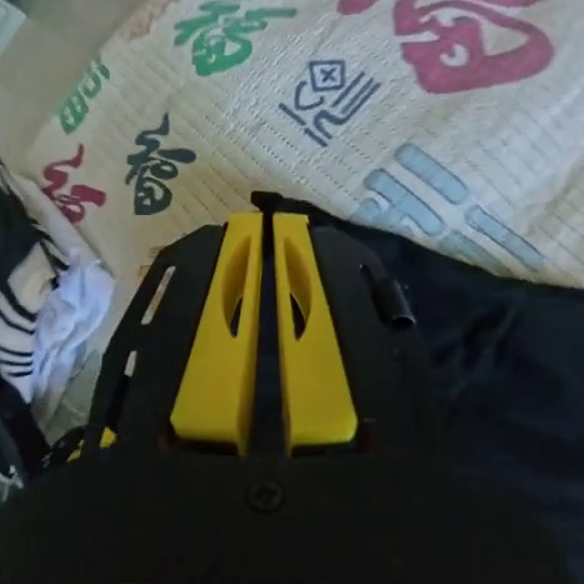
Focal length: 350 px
Of the spot at pixel (x=175, y=109) and the spot at pixel (x=483, y=379), the camera is closer to the spot at pixel (x=483, y=379).
Between the spot at pixel (x=555, y=124) and the spot at pixel (x=342, y=363), the one more in the foreground is the spot at pixel (x=342, y=363).
A string stretched from the spot at pixel (x=455, y=5) to the spot at pixel (x=415, y=236) would measure 19.6 cm.
The spot at pixel (x=415, y=236) sits 22.6 cm from the camera.
The spot at pixel (x=455, y=5) sits 20.3 cm from the camera.
